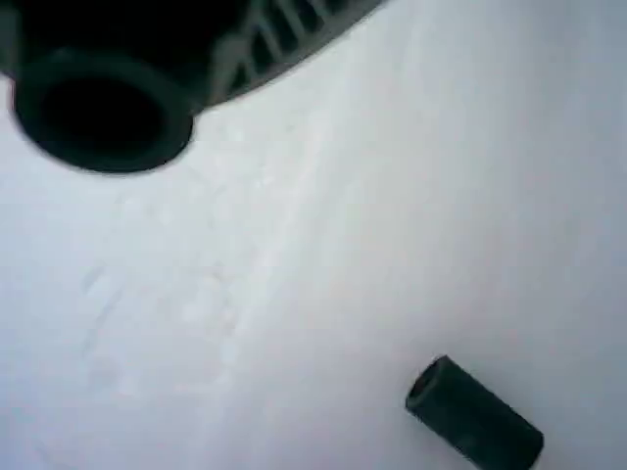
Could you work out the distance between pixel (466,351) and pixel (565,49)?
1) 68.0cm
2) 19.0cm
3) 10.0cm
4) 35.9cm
2

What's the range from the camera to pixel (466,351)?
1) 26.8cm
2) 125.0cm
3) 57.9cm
1

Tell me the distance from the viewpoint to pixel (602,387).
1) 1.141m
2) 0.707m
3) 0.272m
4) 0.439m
3

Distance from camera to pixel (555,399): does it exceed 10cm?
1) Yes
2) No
1

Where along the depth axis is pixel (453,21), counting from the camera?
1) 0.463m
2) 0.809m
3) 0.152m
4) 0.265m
4

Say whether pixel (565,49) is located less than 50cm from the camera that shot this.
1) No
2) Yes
2

